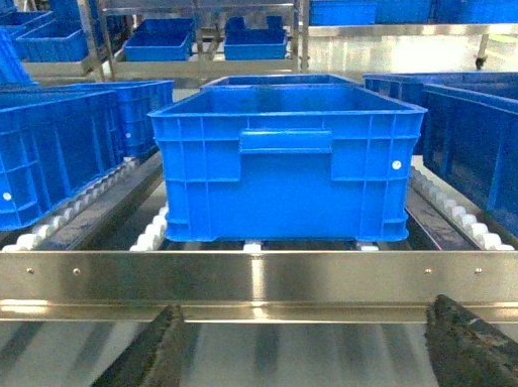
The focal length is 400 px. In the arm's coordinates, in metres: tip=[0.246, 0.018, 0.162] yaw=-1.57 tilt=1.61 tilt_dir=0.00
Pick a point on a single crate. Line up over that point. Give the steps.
Single crate: at (284, 160)
Spot straight below the gripper: below the picture
Gap right in the picture ≈ 0.013 m
Gap up in the picture ≈ 0.369 m
Picture right, in the arm's axes = (cos(yaw), sin(yaw)) = (cos(-1.57), sin(-1.57)) = (0.001, -1.000)
Picture up, in the arm's axes = (-sin(yaw), cos(yaw)) = (1.000, 0.001)
Move = gap right · picture right + gap up · picture up = 0.013 · (0.001, -1.000) + 0.369 · (1.000, 0.001) = (0.369, -0.013) m
Goal = tip + move = (0.246, 0.018) + (0.369, -0.013) = (0.615, 0.005) m
Distance to move = √(0.369² + (-0.013)²) = 0.369 m
Already lined up (within 0.02 m)? 0.369 ≥ 0.02, so no
